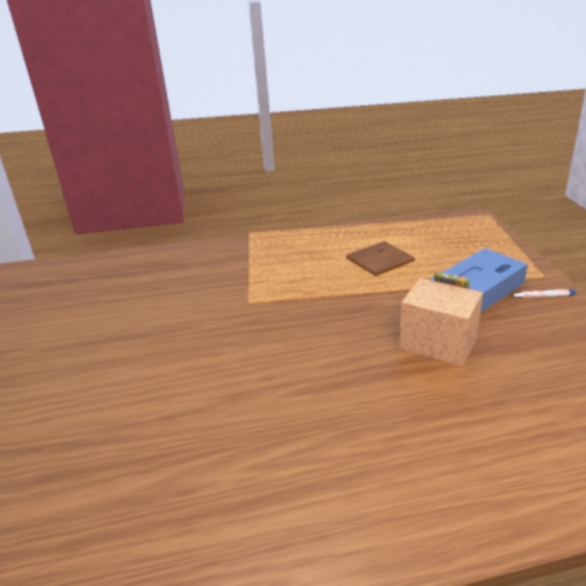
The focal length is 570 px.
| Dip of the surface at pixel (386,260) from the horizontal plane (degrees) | 1 degree |
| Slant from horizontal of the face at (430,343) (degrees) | 90 degrees |
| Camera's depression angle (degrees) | 31 degrees |
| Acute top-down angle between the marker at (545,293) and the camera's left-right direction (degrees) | 1 degree |
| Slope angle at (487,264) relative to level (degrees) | 1 degree |
